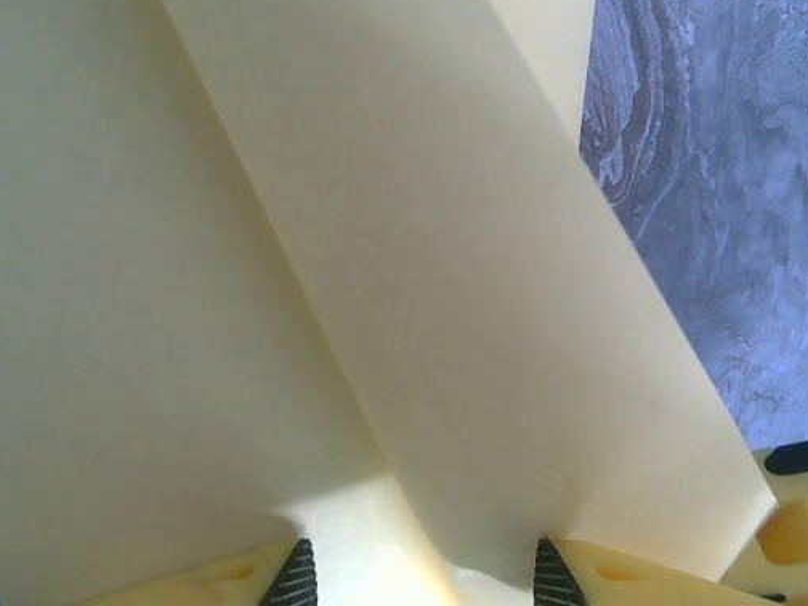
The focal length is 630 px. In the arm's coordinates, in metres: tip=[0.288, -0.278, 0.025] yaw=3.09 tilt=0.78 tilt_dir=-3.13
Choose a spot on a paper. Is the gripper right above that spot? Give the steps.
Paper: pixel (375, 271)
Going straight down, the gripper lands at: (366, 532)
Offset right in the image ≈ 0.001 m
Offset up in the image ≈ 0.044 m
Image right, in the arm's axes = (cos(yaw), sin(yaw)) = (cos(3.09), sin(3.09)) = (-0.999, 0.052)
Image up, in the arm's axes = (-sin(yaw), cos(yaw)) = (-0.052, -0.999)
Move = offset right × image right + offset up × image up = 0.001 × (-0.999, 0.052) + 0.044 × (-0.052, -0.999) = (-0.003, -0.044) m
New position = tip + move = (0.288, -0.278) + (-0.003, -0.044) = (0.285, -0.322) m
Length of the move = √((-0.003)² + (-0.044)²) = 0.044 m
Lined up (within 0.02 m)? 0.044 ≥ 0.02, so no
